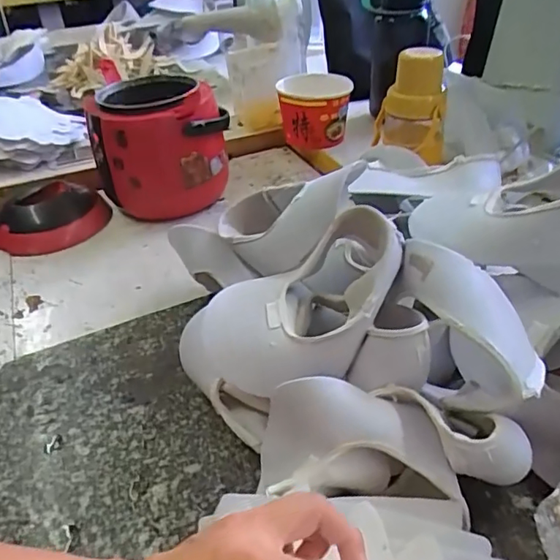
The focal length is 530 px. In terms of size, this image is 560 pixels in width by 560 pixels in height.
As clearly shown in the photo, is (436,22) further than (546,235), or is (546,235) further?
(436,22)

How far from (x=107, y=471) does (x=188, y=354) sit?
110mm

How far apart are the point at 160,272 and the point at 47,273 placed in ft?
0.513

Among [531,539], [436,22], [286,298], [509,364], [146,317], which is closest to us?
[509,364]

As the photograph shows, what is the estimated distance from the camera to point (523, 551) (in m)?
0.348

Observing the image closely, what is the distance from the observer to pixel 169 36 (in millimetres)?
1284

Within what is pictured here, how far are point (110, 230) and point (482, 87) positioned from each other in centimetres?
58.7

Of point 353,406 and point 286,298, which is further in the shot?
point 286,298

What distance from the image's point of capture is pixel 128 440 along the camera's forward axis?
0.442 meters

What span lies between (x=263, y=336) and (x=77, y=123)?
70.7 cm

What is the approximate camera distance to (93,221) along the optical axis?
74.4 cm

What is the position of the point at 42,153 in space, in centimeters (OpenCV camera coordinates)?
(-37.5, -20.0, 83.9)

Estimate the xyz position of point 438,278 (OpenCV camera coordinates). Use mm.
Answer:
(109, -1, 366)

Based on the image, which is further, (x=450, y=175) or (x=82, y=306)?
(x=82, y=306)

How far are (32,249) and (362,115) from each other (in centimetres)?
58.0

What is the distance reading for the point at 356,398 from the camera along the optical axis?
35.8 centimetres

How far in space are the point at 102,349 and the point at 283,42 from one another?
0.568 metres

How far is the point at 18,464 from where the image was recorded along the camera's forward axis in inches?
16.96

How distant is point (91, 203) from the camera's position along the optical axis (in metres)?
0.791

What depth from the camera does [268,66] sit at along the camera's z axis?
864 millimetres

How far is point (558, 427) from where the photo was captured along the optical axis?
374 mm

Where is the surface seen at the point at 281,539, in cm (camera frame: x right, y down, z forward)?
(0.1, 12.3, 25.2)

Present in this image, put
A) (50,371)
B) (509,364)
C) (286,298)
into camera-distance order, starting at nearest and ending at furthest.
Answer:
1. (509,364)
2. (286,298)
3. (50,371)
